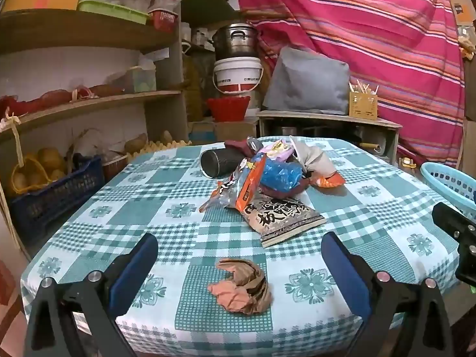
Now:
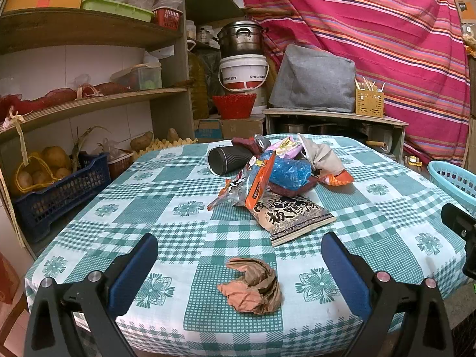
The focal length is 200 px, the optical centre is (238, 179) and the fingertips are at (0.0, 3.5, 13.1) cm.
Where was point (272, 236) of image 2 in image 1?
[262, 237]
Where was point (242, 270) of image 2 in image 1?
[232, 271]
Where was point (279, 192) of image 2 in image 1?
[270, 194]
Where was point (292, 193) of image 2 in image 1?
[283, 195]
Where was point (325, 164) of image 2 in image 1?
[317, 167]
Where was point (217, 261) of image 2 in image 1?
[208, 262]
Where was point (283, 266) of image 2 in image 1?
[273, 267]
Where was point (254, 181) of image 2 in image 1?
[245, 183]
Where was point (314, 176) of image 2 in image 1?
[306, 179]
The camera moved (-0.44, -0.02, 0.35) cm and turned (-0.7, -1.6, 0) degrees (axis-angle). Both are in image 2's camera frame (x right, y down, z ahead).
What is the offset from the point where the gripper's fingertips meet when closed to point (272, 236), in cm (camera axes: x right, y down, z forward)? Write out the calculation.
Same point in image 1: (262, 237)
Lens distortion: small
With the camera's turn undone = (262, 237) rotated by (0.7, 1.6, 0) degrees = (268, 235)
Parallax in x = 268 - 272 = -4 px, too small to triangulate
Depth by eye ≈ 20.9 cm
Right of the camera ≈ 3.7 cm
Down from the camera ≈ 6.2 cm
From the fingertips = (right, down, depth) - fingertips = (3.7, 6.2, 20.9) - (0.0, 3.5, 13.1) = (3.7, 2.7, 7.8) cm
Would the fingertips close on that exact spot? no
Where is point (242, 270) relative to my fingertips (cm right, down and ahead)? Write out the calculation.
Same point in image 1: (232, 271)
Lens distortion: small
With the camera's turn undone = (232, 271) rotated by (0.7, 1.6, 0) degrees = (238, 268)
Parallax in x = 238 - 242 = -4 px, too small to triangulate
Depth by eye ≈ 14.2 cm
Right of the camera ≈ 0.4 cm
Down from the camera ≈ 7.0 cm
From the fingertips = (right, down, depth) - fingertips = (0.4, 7.0, 14.2) - (0.0, 3.5, 13.1) = (0.4, 3.5, 1.1) cm
Would the fingertips close on that exact spot? no
